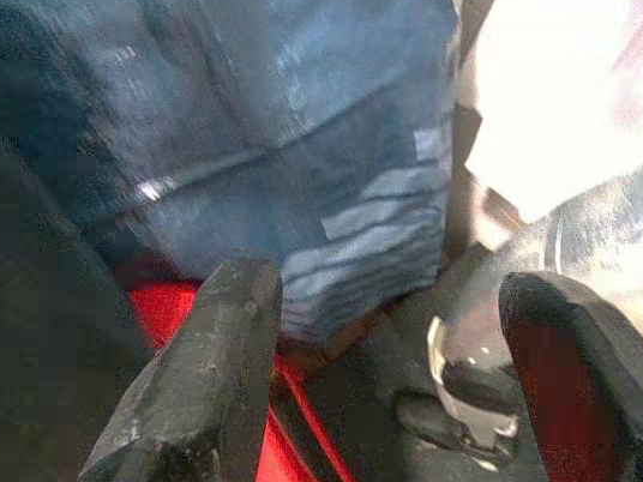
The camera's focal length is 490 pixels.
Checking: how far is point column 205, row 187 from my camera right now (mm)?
Depth: 418 mm.
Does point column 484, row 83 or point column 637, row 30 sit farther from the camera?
It would be point column 484, row 83.
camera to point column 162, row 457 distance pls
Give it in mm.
It's about 57 mm away.
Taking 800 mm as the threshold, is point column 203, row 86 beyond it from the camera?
Nope
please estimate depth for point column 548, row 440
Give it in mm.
It's 82 mm away.
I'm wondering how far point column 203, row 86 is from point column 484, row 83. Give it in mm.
Close to 355 mm.
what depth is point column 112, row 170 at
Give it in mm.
I'd estimate 369 mm.
